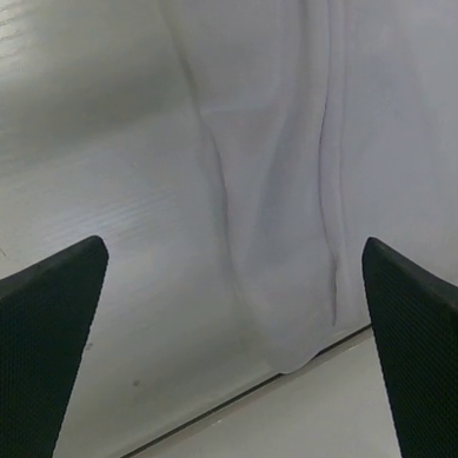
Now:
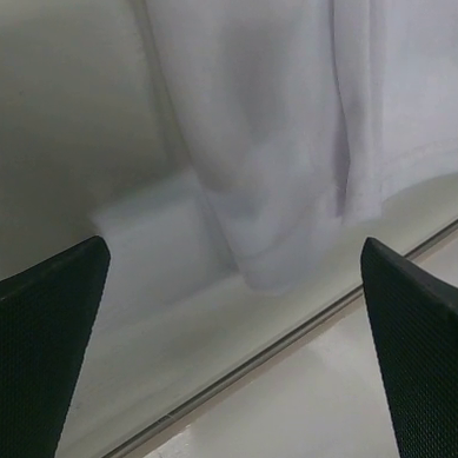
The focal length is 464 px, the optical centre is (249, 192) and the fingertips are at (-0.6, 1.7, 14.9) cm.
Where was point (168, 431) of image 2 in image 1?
[203, 427]
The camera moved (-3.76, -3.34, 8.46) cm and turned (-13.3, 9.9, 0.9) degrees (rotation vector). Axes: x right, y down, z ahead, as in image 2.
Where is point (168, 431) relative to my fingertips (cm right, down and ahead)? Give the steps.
Same point in image 1: (203, 427)
Lens distortion: small
Corrected for the turn = (203, 427) rotated by (13.3, -9.9, -0.9) degrees = (130, 310)
Shift in y = 310 - 431 = -121 px
Pixels from centre = 310 - 192 = 118 px
Depth = (focal length * move down - pixels from centre * move ahead) / shift = (464 * (-3.34) - 118 * 8.46) / (-121) = (-1549.76 - 998.28) / (-121) = -2548.04 / (-121) = 21.1 cm
Right of the camera = (x - centre x) * depth / focal length = (168 - 249) * 21.1 / 464 = -3.7 cm
Down from the camera = (y - centre y) * depth / focal length = (431 - 192) * 21.1 / 464 = 10.9 cm
Offset = (right, down, depth) - fingertips = (-3.7, 10.9, 21.1) - (-0.6, 1.7, 14.9) = (-3.1, 9.2, 6.2) cm
Between the fingers? no
